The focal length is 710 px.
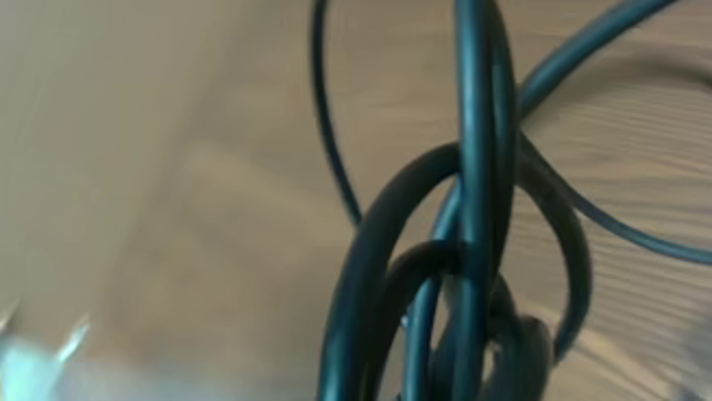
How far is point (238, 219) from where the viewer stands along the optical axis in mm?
830

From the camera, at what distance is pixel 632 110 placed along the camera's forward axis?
1.690 ft

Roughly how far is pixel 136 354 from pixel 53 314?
208 mm

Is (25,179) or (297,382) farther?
(25,179)

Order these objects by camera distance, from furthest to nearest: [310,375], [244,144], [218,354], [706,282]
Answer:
[244,144]
[218,354]
[310,375]
[706,282]

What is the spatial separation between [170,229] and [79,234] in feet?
0.486

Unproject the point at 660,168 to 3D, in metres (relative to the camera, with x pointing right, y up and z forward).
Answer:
(0.203, 0.020, 0.477)

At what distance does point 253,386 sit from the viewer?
0.670 m

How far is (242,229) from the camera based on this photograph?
0.816 metres

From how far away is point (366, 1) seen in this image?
85.0cm

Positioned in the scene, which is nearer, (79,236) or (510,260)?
(510,260)

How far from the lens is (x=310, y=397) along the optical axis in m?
0.608

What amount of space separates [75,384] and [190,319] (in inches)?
10.27

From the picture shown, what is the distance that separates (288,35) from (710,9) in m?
0.564

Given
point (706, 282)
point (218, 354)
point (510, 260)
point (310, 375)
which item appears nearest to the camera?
point (706, 282)

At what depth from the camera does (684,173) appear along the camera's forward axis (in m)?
0.463

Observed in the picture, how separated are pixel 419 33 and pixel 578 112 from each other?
244 mm

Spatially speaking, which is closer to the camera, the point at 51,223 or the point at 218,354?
the point at 218,354

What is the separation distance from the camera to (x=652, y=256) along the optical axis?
451 mm

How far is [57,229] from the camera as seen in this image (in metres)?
0.967

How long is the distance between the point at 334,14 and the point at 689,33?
47.5 cm

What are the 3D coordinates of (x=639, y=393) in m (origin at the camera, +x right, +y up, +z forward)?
(0.169, -0.115, 0.415)

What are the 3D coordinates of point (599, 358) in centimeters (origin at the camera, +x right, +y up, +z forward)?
(15.5, -10.1, 44.3)
